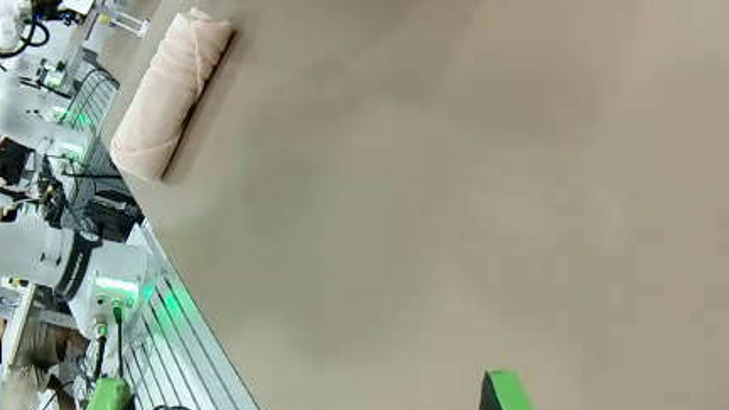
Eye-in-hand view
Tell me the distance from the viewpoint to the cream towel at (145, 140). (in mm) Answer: 710 mm
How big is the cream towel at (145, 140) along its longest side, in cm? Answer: 21.3 cm
